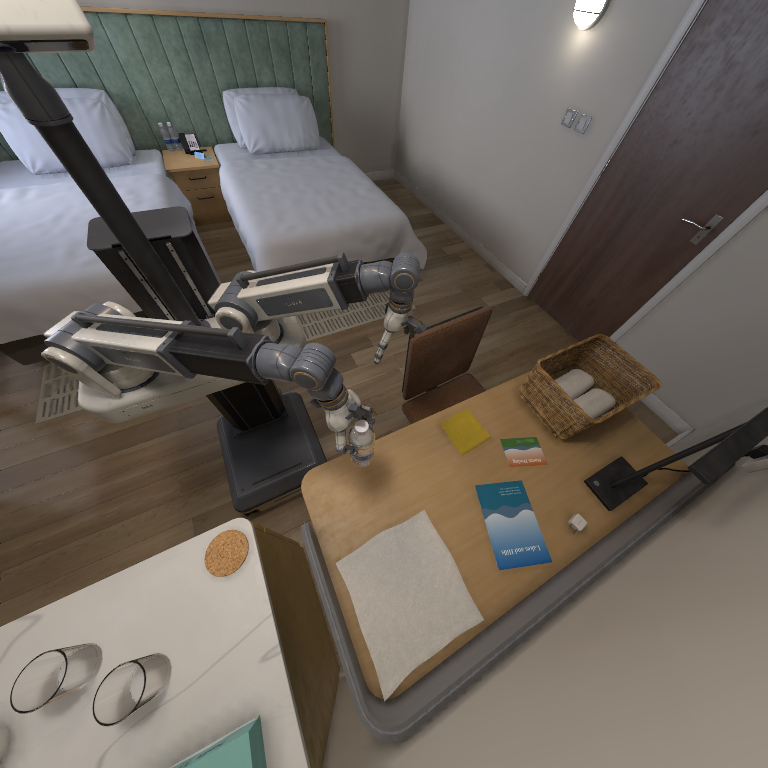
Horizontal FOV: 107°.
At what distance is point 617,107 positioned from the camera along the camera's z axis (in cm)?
170.9

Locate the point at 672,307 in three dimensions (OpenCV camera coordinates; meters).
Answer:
(1.842, -0.488, 1.799)

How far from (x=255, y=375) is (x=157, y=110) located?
3.692m

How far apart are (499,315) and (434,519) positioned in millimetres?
2161

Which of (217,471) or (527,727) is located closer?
(527,727)

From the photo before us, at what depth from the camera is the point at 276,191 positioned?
232.6 cm

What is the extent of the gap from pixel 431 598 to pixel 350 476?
40.5cm

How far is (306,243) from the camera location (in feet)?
6.700

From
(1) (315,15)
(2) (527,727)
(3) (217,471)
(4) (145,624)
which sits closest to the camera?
(2) (527,727)

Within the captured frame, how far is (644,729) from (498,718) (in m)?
0.241

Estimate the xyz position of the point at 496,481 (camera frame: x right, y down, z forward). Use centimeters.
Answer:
(38.5, 33.3, 96.3)

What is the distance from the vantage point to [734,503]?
71.3 cm

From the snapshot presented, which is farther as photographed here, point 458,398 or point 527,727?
point 458,398

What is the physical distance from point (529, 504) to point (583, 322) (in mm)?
2049

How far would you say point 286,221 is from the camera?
2.087m

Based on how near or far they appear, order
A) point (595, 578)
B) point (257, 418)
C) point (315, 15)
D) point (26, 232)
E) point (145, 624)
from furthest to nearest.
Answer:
point (315, 15) → point (26, 232) → point (257, 418) → point (595, 578) → point (145, 624)

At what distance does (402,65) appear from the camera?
3.123m

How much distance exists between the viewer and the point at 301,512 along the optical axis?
1548 millimetres

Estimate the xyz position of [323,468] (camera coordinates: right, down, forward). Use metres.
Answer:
(-0.203, 0.284, 0.946)

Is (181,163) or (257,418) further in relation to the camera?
(181,163)

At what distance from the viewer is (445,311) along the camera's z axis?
8.305ft

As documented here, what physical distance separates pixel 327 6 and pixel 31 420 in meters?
4.105

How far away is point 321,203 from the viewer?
227.0cm
